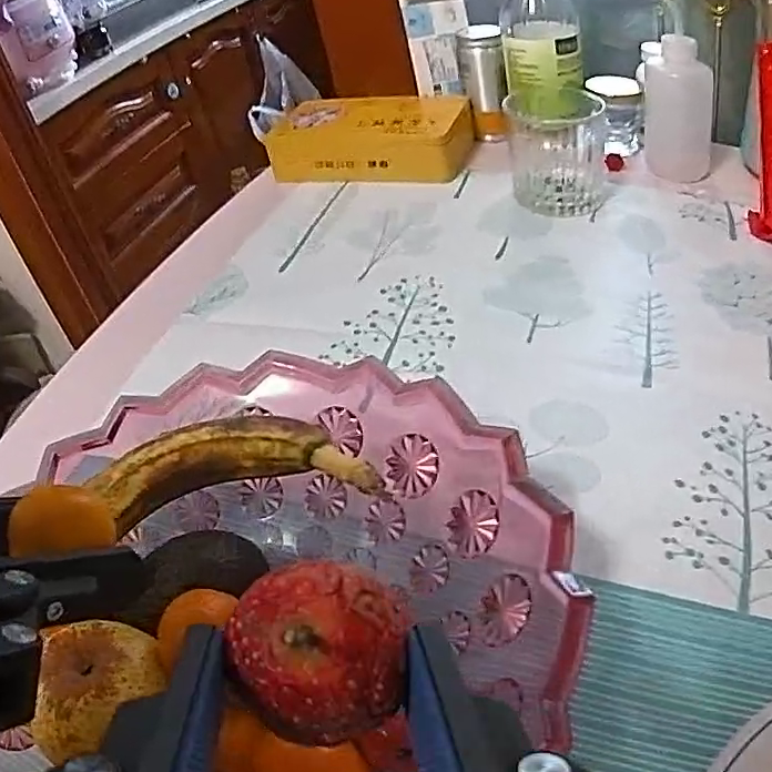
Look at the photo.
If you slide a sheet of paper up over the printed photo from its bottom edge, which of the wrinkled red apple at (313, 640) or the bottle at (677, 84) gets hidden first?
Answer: the wrinkled red apple
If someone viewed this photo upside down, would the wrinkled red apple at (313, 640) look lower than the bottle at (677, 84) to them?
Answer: no
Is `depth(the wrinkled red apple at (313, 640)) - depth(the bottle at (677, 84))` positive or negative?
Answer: negative
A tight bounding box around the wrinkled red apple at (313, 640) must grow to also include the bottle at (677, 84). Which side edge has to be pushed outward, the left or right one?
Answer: right
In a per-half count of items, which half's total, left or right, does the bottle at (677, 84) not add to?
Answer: left
